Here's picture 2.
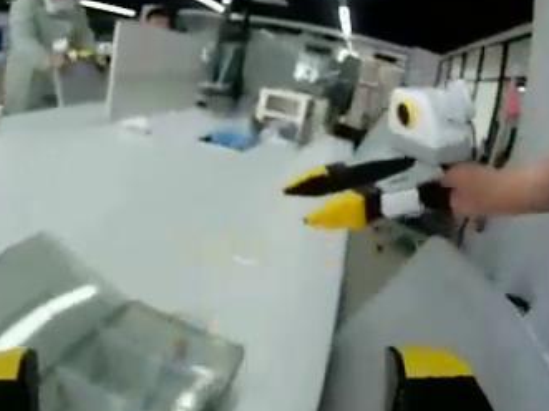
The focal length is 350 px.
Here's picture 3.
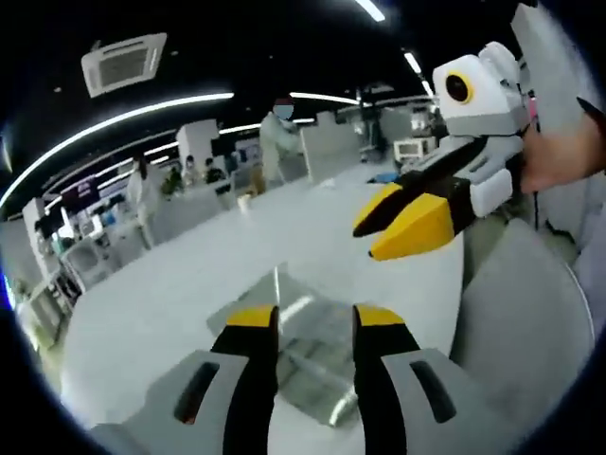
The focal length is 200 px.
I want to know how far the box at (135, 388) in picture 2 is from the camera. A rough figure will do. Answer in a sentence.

The box at (135, 388) in picture 2 sits 21 centimetres from the camera.

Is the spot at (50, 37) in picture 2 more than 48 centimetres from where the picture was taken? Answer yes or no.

Yes.

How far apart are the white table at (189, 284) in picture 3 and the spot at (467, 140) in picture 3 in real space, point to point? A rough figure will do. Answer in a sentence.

The spot at (467, 140) in picture 3 lies at a distance from the white table at (189, 284) in picture 3 of about 65 centimetres.

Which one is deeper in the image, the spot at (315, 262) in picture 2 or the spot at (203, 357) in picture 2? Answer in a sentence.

Out of the spot at (203, 357) in picture 2 and the spot at (315, 262) in picture 2, the one further from the camera is the spot at (315, 262) in picture 2.

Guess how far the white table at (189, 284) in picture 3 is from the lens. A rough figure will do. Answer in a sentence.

Looking through the camera, the white table at (189, 284) in picture 3 is about 48 centimetres away.

